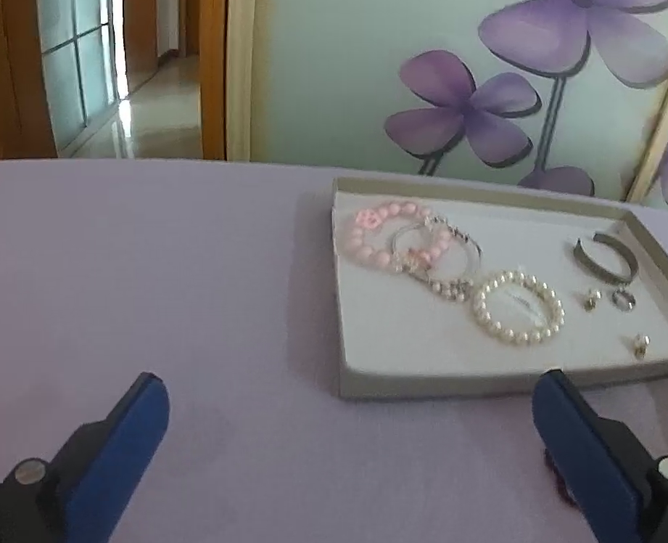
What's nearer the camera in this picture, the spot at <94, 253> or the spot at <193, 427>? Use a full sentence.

Of the two, the spot at <94, 253> and the spot at <193, 427>, the one nearest the camera is the spot at <193, 427>.

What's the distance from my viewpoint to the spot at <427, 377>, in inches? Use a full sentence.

The camera is separated from the spot at <427, 377> by 8.5 in.

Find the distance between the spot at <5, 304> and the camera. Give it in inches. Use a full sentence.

From the lens, the spot at <5, 304> is about 9.6 in away.

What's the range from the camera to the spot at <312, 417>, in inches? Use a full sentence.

The spot at <312, 417> sits 8.6 in from the camera.

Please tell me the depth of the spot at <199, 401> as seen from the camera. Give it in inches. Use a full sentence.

Seen from the camera, the spot at <199, 401> lies at a depth of 8.6 in.

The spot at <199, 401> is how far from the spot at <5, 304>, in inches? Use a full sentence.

In the real scene, the spot at <5, 304> and the spot at <199, 401> are separated by 6.5 in, point to point.

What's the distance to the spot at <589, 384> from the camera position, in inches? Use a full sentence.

The z-distance from the camera to the spot at <589, 384> is 9.2 in.

